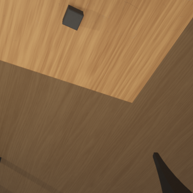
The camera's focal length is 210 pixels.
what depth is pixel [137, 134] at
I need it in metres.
1.712 metres.
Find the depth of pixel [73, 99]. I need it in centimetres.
143.7 centimetres.
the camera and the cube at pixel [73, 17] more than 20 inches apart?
Nope.
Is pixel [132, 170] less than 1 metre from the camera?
Nope.
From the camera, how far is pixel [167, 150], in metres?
1.878 metres.
